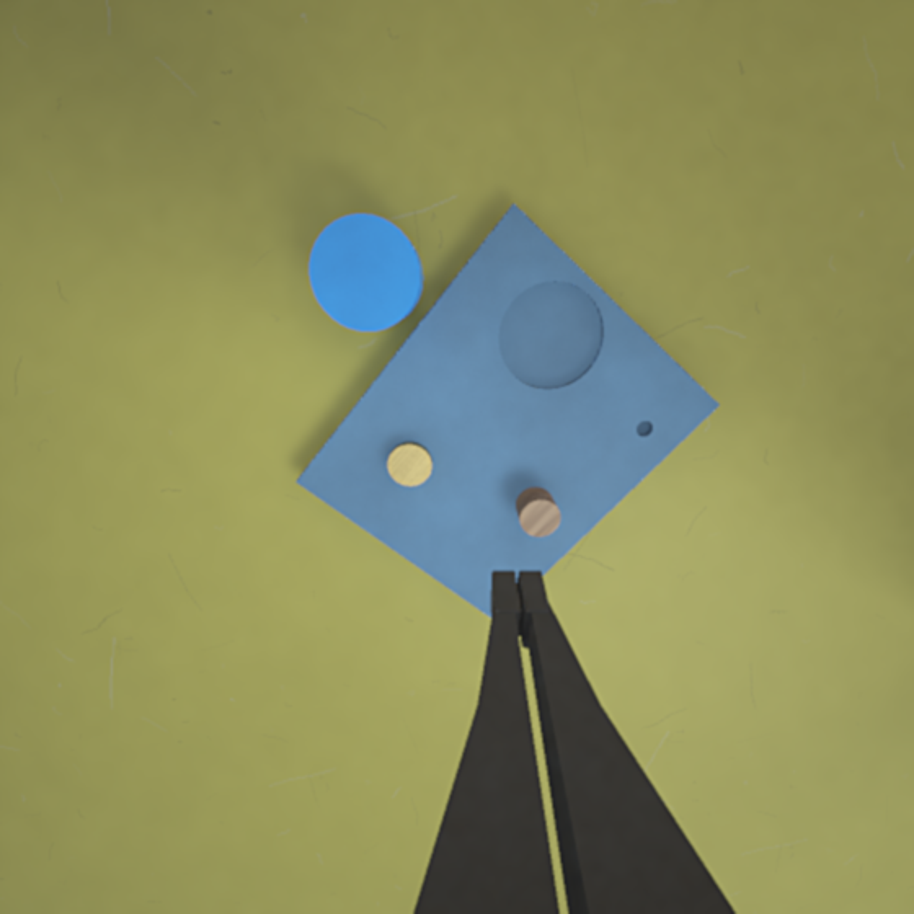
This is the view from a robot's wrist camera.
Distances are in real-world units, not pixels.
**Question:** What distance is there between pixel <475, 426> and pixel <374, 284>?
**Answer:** Roughly 87 mm.

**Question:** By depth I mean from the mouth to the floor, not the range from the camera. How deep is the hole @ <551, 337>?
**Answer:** Roughly 3 mm.

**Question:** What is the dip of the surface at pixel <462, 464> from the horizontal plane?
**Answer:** Roughly 0 degrees.

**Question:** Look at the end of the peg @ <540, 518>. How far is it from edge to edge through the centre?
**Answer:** Roughly 22 mm.

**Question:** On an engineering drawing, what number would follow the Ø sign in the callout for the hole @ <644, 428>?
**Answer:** Roughly 9 mm.

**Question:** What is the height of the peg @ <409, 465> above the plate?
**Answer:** Roughly 6 mm.

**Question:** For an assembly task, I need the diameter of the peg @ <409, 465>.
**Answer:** Roughly 24 mm.

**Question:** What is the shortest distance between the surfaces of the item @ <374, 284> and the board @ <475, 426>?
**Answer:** Roughly 7 mm.

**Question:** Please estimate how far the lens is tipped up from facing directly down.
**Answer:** Roughly 20 degrees.

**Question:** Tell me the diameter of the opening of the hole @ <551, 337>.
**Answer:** Roughly 53 mm.

